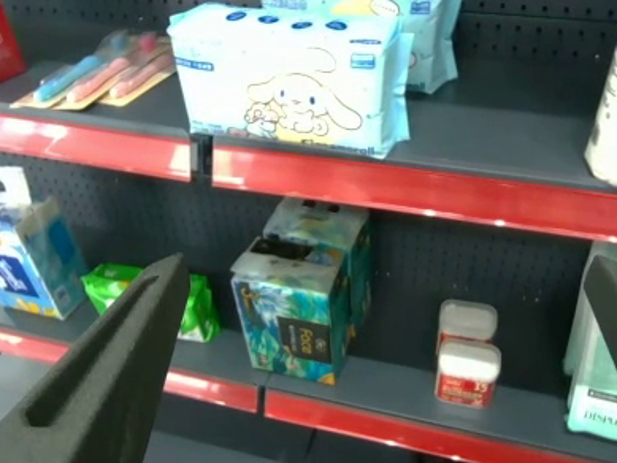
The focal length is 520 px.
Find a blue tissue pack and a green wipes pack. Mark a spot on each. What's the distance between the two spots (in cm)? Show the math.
Blue tissue pack: at (294, 73), depth ≈ 43.5 cm
Green wipes pack: at (107, 283), depth ≈ 77.3 cm
Offset across the image ≈ 35.9 cm
Depth offset = 77.3 − 43.5 = 33.8 cm
Distance = √(offset across the image² + depth offset²) = √(35.9² + 33.8²) = 49.3 cm
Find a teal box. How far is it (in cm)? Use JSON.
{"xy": [291, 290], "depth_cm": 65.5}
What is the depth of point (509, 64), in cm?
63.5
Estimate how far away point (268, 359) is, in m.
0.759
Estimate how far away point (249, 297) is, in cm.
67.7
